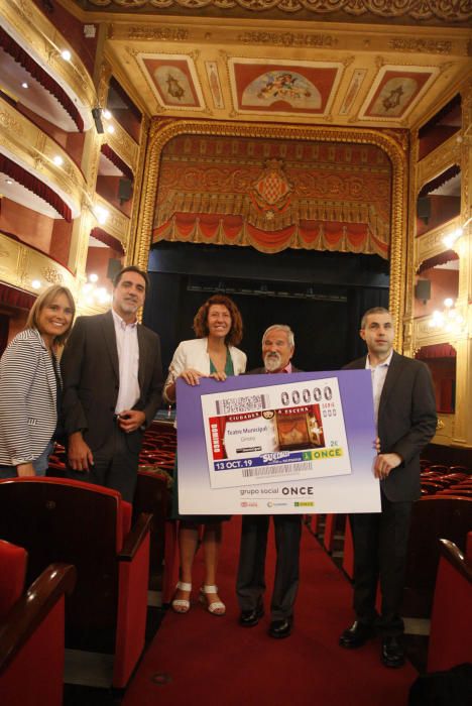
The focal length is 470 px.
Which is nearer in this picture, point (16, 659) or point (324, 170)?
point (16, 659)

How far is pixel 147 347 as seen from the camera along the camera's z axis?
2.48m

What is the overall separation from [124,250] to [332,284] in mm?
5104

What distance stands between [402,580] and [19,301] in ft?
21.8

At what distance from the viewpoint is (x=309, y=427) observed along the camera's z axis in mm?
1986

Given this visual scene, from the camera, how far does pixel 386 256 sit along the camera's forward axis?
1041 centimetres

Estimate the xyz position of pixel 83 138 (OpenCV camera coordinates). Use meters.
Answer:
(-2.89, -4.05, 8.83)

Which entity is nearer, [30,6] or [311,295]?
[30,6]

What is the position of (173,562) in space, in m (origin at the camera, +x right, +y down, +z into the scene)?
(-0.33, 1.11, 2.48)

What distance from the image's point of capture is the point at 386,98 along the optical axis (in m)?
9.74

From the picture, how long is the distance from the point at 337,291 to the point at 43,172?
8.08 metres

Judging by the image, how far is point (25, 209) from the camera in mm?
8820

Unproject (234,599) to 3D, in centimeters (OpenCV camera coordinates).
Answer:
(-1, 131, 248)

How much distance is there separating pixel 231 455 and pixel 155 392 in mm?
651

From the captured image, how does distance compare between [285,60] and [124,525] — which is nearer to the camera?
[124,525]

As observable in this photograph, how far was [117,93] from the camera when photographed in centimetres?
981

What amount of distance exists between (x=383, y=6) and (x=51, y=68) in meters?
5.69

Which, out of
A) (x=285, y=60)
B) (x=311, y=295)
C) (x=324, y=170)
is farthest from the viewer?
(x=311, y=295)

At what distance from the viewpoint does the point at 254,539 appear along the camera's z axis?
2205 millimetres

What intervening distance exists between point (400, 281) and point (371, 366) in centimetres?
880

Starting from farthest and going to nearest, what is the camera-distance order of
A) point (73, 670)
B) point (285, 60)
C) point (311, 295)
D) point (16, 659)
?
point (311, 295)
point (285, 60)
point (73, 670)
point (16, 659)

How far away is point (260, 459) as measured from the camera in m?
2.00

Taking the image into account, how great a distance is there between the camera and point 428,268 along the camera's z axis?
10.1m
